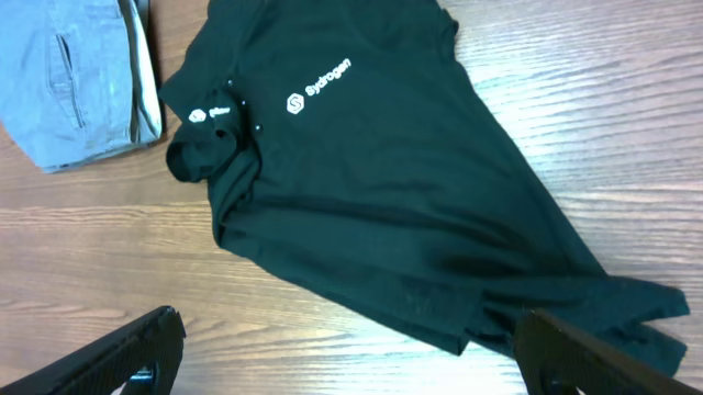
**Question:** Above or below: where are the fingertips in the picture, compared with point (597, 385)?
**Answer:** Above.

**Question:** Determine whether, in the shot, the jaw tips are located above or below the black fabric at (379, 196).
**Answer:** Below.

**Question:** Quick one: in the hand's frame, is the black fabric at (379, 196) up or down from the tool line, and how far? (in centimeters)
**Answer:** Down by 9.8 centimetres.

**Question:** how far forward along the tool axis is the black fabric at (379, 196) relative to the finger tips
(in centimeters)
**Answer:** 29.7 centimetres.

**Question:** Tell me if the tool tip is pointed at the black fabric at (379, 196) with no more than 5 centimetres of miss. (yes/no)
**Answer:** No.

